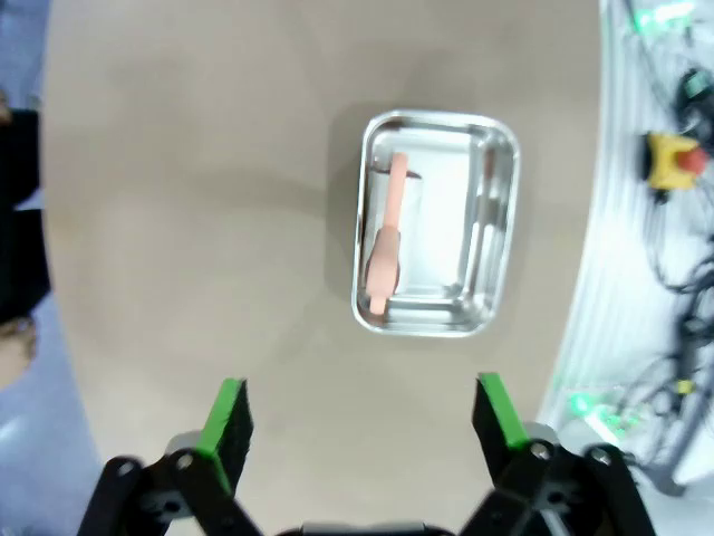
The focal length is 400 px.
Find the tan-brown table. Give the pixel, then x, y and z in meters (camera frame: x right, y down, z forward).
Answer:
(201, 223), at (-0.149, -0.049, 0.369)

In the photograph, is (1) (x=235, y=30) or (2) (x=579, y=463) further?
(1) (x=235, y=30)

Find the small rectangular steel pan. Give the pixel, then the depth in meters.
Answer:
(437, 221), 0.374 meters

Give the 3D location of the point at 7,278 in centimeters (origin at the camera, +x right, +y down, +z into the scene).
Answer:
(-51.1, 0.6, 43.5)

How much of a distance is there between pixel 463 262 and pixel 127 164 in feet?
1.140

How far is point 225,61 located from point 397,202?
0.206 meters

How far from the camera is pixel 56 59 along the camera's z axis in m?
0.306

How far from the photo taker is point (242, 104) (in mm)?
336

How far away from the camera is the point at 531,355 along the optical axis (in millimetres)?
424

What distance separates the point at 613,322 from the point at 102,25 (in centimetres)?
81.3

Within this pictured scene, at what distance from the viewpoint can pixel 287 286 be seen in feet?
1.281

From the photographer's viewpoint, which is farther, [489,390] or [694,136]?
[694,136]

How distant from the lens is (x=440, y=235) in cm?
37.8

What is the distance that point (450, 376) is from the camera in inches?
16.84

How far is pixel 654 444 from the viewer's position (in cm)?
67.1

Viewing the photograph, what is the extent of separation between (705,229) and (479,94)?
55.7cm

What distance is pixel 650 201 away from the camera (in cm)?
51.5

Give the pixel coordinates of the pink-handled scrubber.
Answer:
(386,249)

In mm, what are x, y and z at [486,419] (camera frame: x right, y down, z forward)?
(42, 47, 120)

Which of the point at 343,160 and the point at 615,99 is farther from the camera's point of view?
the point at 615,99
